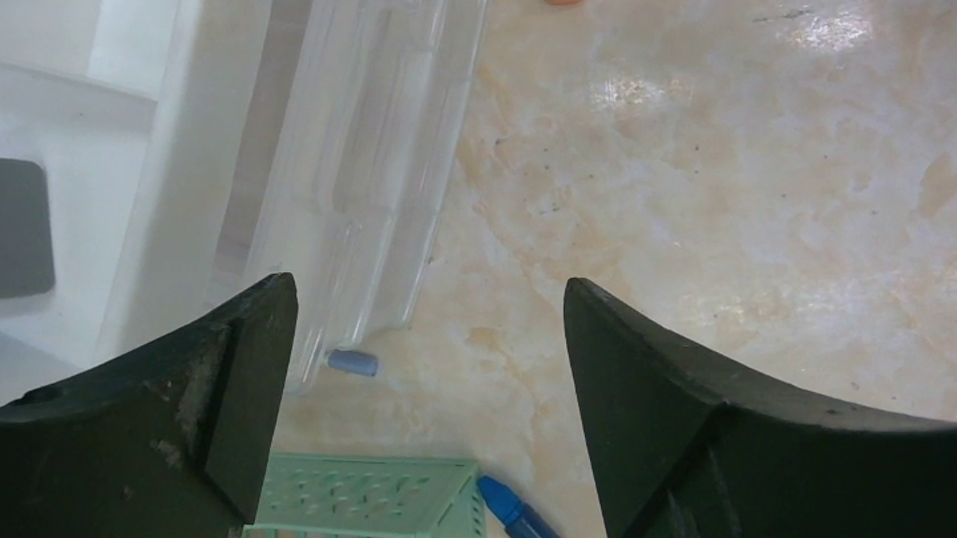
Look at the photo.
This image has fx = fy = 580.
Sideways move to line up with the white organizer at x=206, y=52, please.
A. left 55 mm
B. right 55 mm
A.
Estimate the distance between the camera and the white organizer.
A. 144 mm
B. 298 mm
A.
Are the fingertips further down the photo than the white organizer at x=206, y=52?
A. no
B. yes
B.
